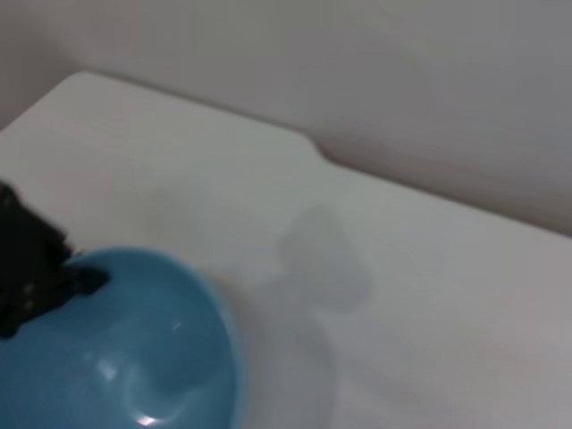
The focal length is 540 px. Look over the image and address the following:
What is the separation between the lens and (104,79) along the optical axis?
0.689 m

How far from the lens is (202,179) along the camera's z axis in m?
0.518

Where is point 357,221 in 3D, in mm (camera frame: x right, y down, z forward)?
(52, 4, 434)

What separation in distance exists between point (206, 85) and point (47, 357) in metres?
0.307

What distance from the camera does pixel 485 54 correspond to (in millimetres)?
327

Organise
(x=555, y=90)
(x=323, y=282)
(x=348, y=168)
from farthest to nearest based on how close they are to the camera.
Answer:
(x=348, y=168)
(x=323, y=282)
(x=555, y=90)

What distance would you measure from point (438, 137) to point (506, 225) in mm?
82

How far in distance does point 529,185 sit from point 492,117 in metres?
0.066

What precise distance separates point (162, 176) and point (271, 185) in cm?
12.2

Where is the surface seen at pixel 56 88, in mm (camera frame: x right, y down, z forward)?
(-306, -165, 711)

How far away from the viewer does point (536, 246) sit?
377 millimetres

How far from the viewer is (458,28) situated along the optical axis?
324 millimetres

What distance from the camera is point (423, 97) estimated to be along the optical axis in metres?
0.386

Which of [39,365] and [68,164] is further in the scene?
[68,164]

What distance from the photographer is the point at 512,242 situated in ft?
1.260

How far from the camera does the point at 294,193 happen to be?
0.472 meters

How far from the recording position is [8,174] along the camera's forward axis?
2.018 ft

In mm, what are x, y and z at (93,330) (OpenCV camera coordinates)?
(-133, 77, 366)

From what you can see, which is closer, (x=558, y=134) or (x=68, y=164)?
(x=558, y=134)

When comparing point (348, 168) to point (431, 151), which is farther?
point (348, 168)

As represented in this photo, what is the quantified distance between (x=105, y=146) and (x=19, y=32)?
25.1cm

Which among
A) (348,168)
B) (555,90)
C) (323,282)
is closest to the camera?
(555,90)

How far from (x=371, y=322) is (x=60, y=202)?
354 mm
